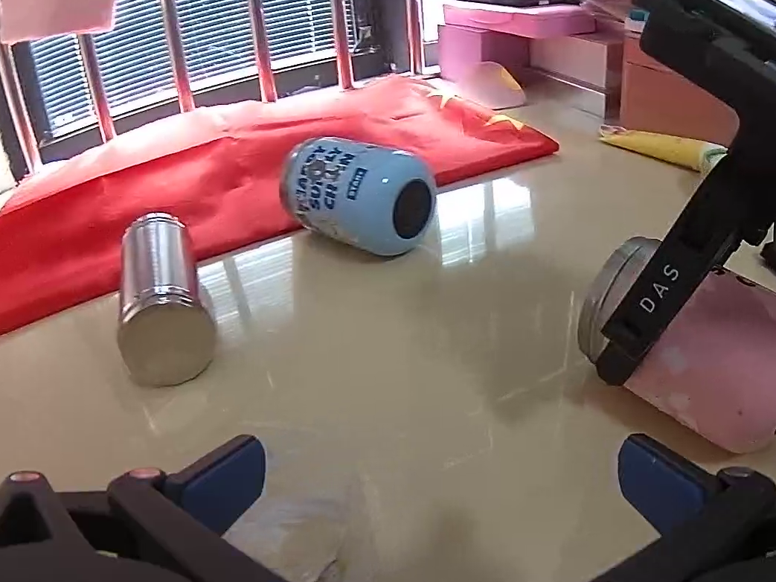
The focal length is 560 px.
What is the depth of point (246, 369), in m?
0.346
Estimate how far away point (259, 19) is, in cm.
73.7
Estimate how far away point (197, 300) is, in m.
0.329
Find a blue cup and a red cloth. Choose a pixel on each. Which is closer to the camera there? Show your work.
Blue cup: pixel (369, 196), depth ≈ 39.6 cm
Red cloth: pixel (207, 167), depth ≈ 56.6 cm
Compare the depths: 39.6 < 56.6
Closer to the camera: blue cup
